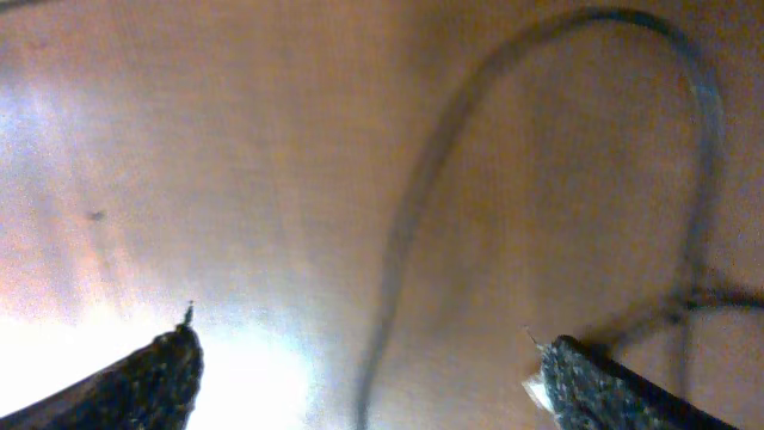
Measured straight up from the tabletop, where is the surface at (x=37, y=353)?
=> 0 millimeters
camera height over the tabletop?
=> 154 millimeters
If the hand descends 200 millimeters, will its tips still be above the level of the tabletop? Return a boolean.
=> false
